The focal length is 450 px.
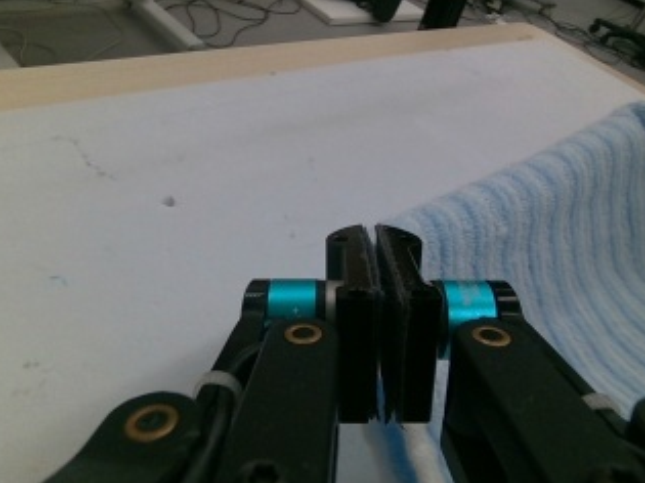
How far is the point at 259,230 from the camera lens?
20.8cm

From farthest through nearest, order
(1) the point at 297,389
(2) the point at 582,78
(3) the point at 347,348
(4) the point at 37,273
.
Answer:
(2) the point at 582,78 > (4) the point at 37,273 > (3) the point at 347,348 > (1) the point at 297,389

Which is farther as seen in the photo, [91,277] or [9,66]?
[9,66]

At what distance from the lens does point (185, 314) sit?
169 millimetres

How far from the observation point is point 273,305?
84 millimetres

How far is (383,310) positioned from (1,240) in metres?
0.163

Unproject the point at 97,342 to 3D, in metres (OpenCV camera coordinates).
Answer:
(-0.078, 0.035, 0.154)

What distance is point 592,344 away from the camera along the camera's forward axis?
20.5 cm

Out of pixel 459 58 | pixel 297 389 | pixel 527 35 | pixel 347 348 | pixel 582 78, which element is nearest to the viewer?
pixel 297 389

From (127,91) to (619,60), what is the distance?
3458 mm

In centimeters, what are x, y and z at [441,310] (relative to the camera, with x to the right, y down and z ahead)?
(2.1, 1.2, 7.9)

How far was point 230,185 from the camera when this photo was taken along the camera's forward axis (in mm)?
224

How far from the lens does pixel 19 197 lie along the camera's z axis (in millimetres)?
188

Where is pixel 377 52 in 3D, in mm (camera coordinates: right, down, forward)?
(48, -164, 384)

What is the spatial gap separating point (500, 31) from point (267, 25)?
5.252 ft

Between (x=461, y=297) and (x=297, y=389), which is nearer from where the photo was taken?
(x=297, y=389)

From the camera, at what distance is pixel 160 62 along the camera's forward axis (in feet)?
0.981

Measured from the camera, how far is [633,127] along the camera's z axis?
22.4 cm

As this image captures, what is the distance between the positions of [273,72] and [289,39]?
1.698 meters

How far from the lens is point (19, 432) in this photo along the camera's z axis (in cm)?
13.0

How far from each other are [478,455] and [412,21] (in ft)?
8.188

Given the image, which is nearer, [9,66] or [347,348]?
[347,348]

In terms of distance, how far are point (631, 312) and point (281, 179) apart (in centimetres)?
19.2
